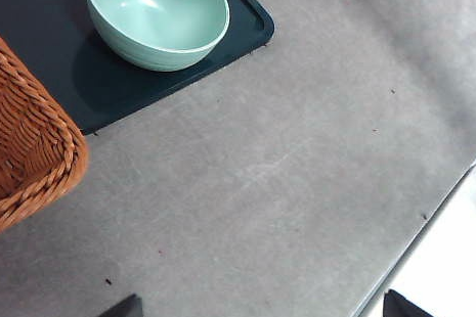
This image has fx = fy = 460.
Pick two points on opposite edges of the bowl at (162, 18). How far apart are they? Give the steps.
True size ≈ 12.2 cm
Opposite edges: (89, 9), (228, 9)
Size in pixels = 228 - 89 = 139 px
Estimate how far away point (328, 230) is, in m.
0.43
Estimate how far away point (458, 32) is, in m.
0.67
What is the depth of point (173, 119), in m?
0.41
